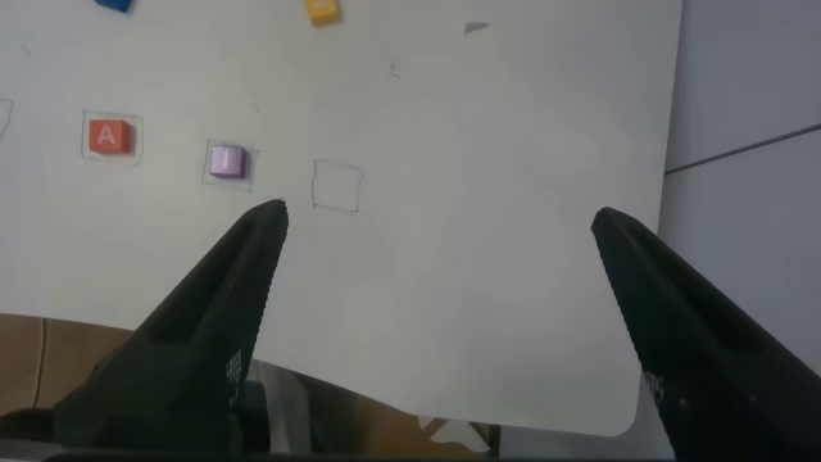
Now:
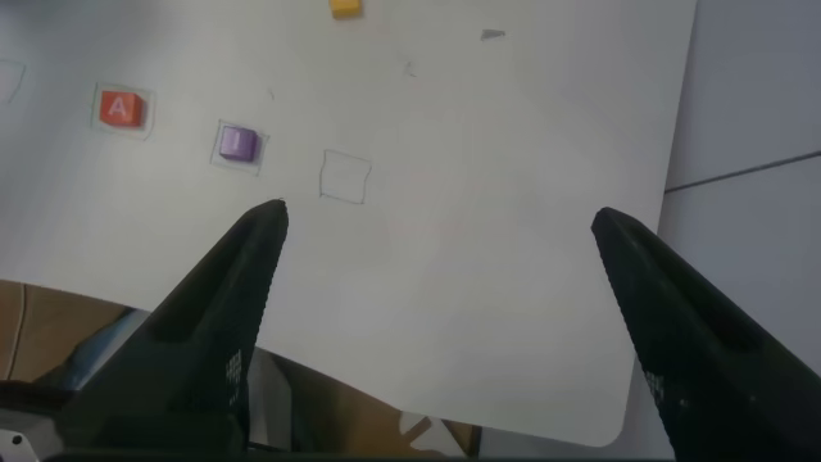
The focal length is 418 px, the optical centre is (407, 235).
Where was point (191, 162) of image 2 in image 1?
[183, 183]
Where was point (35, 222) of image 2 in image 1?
[36, 255]
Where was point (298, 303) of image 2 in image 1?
[300, 315]
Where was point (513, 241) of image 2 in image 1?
[512, 237]
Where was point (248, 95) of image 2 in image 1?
[233, 112]
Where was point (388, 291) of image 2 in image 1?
[388, 297]
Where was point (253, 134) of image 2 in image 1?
[242, 150]
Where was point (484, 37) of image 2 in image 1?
[467, 31]
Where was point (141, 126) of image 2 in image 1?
[131, 152]
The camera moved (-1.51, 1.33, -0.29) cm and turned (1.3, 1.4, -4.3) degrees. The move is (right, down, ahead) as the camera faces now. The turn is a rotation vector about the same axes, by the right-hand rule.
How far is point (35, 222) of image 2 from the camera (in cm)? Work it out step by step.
In image 1: (36, 255)
Lens distortion: small
Without the rotation = (36, 255) rotated by (-1.3, -1.4, 4.3) degrees = (16, 236)
Parallax in x = 16 - 35 = -19 px
Pixels from centre = 16 - 407 = -391 px
Depth = (focal length * move right - pixels from centre * move ahead) / parallax = (418 * (-1.51) - (-391) * (-0.29)) / (-19) = (-631.18 - 113.39) / (-19) = -744.57 / (-19) = 39.2 cm
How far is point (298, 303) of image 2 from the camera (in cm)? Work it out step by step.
In image 1: (300, 315)
Lens distortion: small
Without the rotation = (300, 315) rotated by (-1.3, -1.4, 4.3) degrees = (282, 317)
Parallax in x = 282 - 298 = -16 px
Pixels from centre = 282 - 407 = -125 px
Depth = (focal length * move right - pixels from centre * move ahead) / parallax = (418 * (-1.51) - (-125) * (-0.29)) / (-16) = (-631.18 - 36.25) / (-16) = -667.43 / (-16) = 41.7 cm
